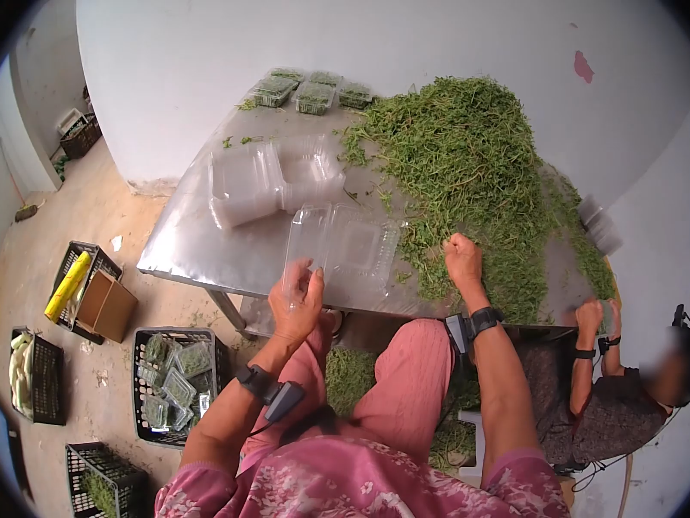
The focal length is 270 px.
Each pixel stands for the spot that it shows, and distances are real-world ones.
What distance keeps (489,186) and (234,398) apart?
2.201ft

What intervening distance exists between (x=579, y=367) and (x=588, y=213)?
0.661 m

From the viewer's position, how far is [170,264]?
1.326ft

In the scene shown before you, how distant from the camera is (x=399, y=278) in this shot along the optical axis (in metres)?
0.473

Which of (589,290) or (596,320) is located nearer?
(596,320)

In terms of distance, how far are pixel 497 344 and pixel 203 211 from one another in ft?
1.885

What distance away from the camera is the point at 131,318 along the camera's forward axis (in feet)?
3.384

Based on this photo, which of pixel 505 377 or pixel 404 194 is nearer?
pixel 505 377

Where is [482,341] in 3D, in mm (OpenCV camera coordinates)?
(220, 131, 370)

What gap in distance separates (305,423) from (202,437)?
0.712ft

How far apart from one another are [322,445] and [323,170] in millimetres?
469

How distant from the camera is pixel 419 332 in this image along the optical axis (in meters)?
0.424

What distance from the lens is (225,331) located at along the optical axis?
1123 mm

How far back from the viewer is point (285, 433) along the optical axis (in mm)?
381

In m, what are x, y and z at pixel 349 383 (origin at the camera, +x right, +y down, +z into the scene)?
(0.018, 0.541, 1.071)

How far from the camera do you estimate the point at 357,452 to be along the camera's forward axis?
280mm

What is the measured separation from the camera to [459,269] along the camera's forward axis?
1.439 ft

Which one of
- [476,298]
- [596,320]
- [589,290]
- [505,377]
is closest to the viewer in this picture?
[505,377]

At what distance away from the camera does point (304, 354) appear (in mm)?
525

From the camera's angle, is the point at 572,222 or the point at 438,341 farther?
the point at 572,222

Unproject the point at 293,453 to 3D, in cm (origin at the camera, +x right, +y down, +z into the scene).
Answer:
(-7.3, 26.5, 28.7)

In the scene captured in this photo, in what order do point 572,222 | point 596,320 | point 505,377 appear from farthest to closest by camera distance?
1. point 572,222
2. point 596,320
3. point 505,377

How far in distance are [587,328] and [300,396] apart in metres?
0.728
